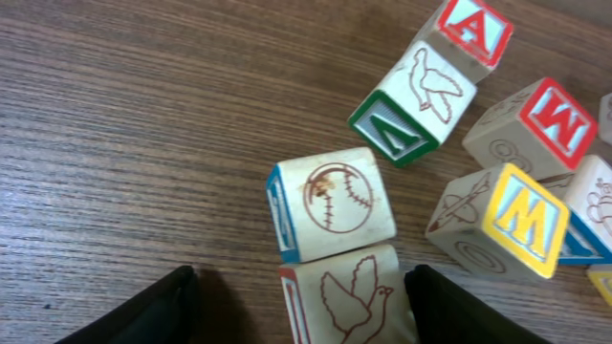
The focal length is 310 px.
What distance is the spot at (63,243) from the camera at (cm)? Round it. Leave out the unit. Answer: 10
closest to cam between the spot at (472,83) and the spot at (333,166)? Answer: spot at (333,166)
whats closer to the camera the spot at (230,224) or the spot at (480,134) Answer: spot at (230,224)
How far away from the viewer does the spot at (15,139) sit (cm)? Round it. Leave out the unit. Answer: 10
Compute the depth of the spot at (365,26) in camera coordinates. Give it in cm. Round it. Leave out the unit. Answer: 15
